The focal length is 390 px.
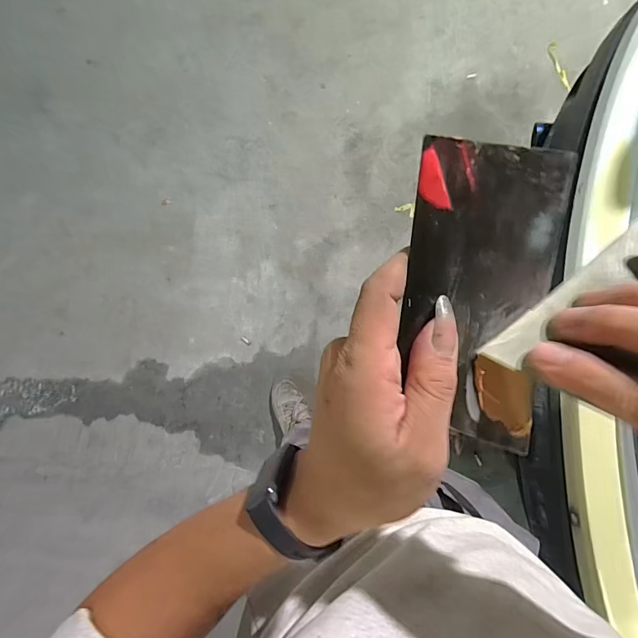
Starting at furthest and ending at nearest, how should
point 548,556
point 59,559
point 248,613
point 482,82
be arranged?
point 482,82
point 59,559
point 548,556
point 248,613

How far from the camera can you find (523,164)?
0.175 metres

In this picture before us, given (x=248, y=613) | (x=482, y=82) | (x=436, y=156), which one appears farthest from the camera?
(x=482, y=82)

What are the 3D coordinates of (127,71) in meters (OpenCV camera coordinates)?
(-0.669, -0.861, 1.349)

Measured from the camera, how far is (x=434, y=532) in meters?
0.351

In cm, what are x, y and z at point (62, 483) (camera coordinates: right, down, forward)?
(-74.7, 47.9, 112.9)

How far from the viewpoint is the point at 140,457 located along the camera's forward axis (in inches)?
46.45

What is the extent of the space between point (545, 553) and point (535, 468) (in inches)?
6.95

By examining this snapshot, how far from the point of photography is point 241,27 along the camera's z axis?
4.461ft

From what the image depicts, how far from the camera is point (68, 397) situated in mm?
1230

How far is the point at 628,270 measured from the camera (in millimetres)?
188

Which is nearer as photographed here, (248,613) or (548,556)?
(248,613)

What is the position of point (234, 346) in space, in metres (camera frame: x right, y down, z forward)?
(-0.283, 0.092, 1.294)

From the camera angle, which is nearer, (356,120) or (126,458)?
(126,458)

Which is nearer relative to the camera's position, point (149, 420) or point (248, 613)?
point (248, 613)

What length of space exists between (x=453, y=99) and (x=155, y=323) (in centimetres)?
128.4

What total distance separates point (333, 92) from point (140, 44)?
2.259ft

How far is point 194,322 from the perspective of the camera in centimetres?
129.4

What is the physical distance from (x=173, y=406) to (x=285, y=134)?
981 millimetres

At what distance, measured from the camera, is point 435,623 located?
9.89 inches

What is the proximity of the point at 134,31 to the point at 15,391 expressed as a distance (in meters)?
1.248

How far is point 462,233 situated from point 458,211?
0.010 meters

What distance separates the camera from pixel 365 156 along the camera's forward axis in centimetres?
134.5
